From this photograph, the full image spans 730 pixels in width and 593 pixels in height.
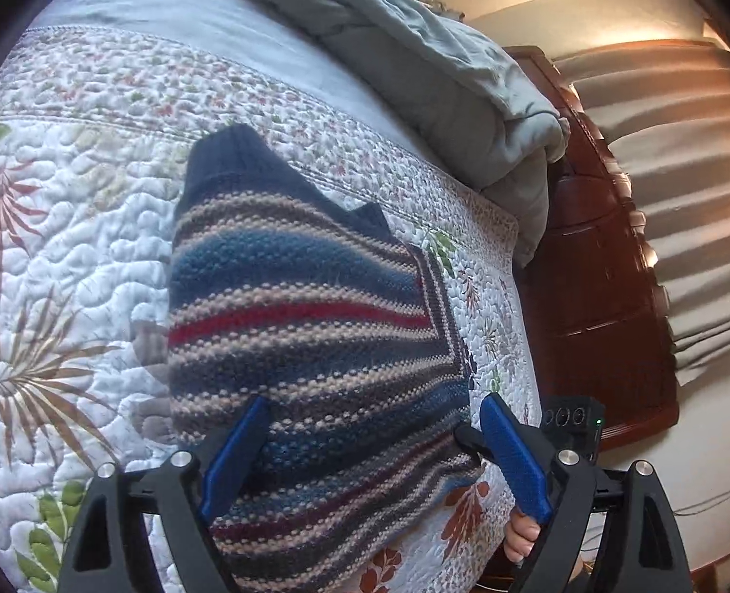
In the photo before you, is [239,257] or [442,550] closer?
[239,257]

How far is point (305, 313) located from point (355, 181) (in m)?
0.246

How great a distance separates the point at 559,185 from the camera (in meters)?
0.848

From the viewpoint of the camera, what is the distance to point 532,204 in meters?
0.693

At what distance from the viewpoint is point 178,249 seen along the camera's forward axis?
0.124 m

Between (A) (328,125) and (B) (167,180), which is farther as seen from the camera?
(A) (328,125)

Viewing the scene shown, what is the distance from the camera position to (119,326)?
0.125 m

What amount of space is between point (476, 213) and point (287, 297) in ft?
2.054

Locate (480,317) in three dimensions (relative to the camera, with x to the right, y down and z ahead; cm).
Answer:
(20.6, 3.7, 50.4)

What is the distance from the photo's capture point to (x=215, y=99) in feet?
0.696

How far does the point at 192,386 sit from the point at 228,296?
0.132ft

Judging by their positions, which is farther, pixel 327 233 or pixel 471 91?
pixel 471 91

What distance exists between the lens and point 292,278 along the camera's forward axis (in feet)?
0.434

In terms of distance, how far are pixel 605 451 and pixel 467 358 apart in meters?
0.829

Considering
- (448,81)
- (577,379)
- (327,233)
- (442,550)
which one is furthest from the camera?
(577,379)

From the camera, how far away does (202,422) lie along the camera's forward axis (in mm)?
98

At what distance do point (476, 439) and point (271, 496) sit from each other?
0.191 m

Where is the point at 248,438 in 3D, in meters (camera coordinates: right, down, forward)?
(-0.040, 0.048, 0.087)

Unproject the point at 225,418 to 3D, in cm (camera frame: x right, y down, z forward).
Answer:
(-5.4, 4.6, 9.9)

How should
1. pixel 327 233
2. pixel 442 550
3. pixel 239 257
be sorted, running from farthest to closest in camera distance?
pixel 442 550, pixel 327 233, pixel 239 257

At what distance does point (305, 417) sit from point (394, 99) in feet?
1.917

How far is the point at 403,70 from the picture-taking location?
44.0 centimetres

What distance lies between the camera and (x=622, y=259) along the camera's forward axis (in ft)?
2.368
